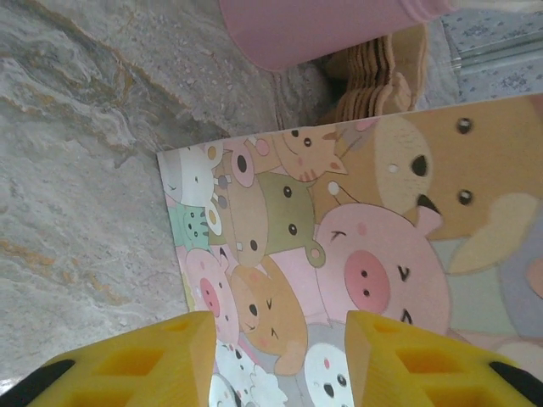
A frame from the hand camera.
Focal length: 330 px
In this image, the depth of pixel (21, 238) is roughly 18 centimeters.
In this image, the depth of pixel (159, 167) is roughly 23 centimeters.
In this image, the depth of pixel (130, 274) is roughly 22 centimeters.
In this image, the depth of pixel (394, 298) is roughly 13 centimeters.
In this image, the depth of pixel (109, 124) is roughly 21 centimeters.
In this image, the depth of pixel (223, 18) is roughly 27 centimeters.
